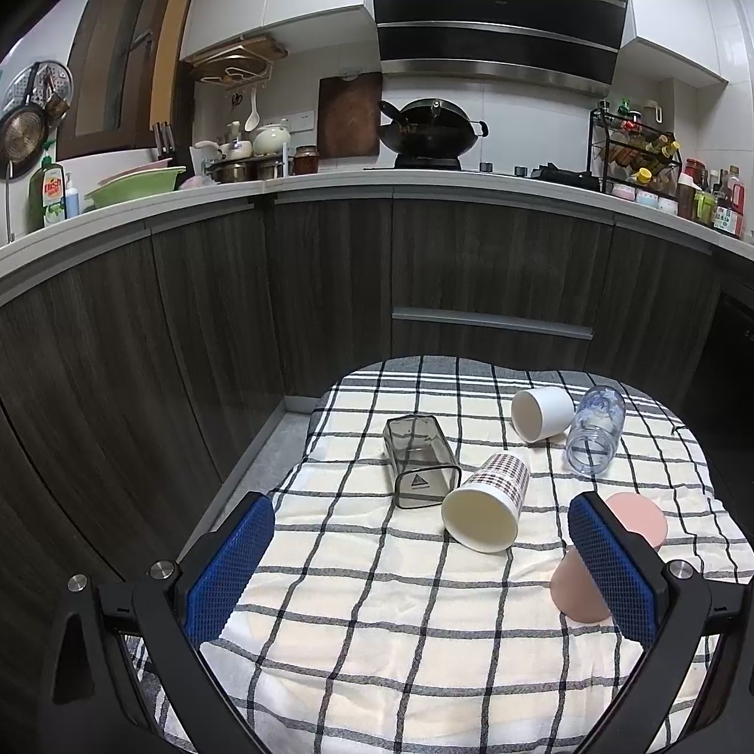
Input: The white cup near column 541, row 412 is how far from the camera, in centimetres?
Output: 41.4
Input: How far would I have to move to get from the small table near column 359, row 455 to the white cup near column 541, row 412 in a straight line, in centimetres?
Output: 22.5
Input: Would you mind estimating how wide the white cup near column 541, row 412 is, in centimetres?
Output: 8.6
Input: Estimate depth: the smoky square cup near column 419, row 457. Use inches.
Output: 13.5
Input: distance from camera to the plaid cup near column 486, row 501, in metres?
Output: 0.291
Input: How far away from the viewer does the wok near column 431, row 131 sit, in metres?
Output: 0.833
